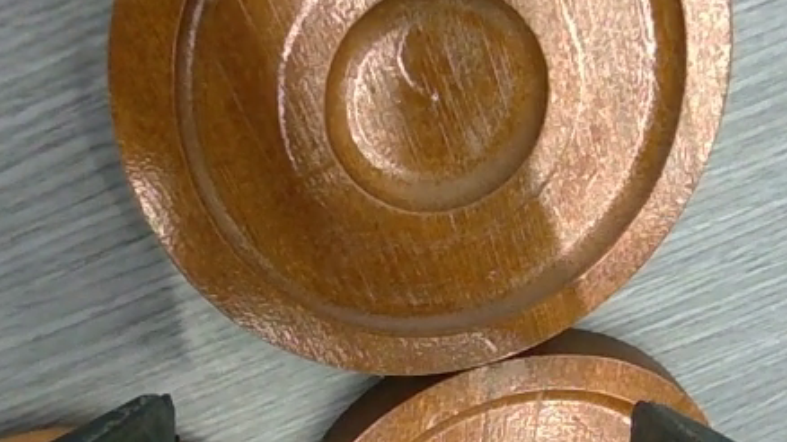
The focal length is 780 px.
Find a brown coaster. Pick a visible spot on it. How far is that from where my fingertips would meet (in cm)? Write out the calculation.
Where the fingertips would meet: pixel (399, 414), depth ≈ 14.9 cm
Brown coaster: pixel (421, 69), depth ≈ 13.7 cm
Forward = object depth - fingertip depth = 13.7 - 14.9 = -1.2 cm
Right of the fingertips ≈ 0.4 cm
Down from the fingertips ≈ -6.2 cm
Distance = √(forward² + right² + down²) = √((-1.2)² + 0.4² + (-6.2)²) = 6.3 cm
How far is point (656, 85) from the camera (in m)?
0.142
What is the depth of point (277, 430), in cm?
17.5
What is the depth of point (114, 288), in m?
0.151
